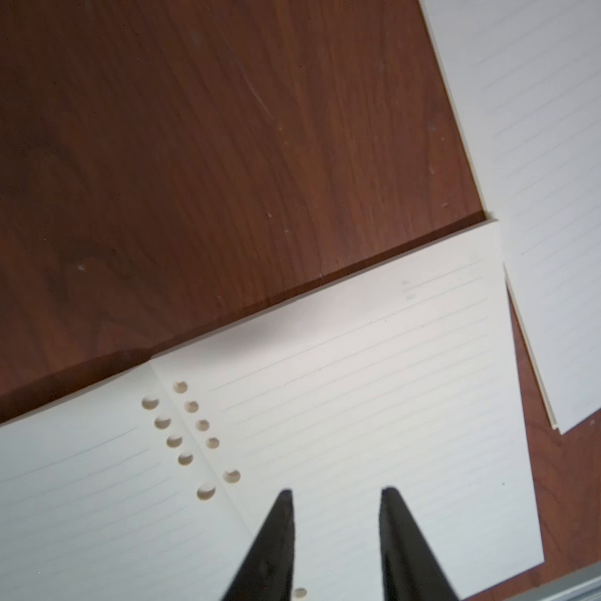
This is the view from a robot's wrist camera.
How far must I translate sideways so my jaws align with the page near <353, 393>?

right by 0.5 cm

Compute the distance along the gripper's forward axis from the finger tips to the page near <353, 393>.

6.2 cm

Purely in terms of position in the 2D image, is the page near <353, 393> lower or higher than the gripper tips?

higher

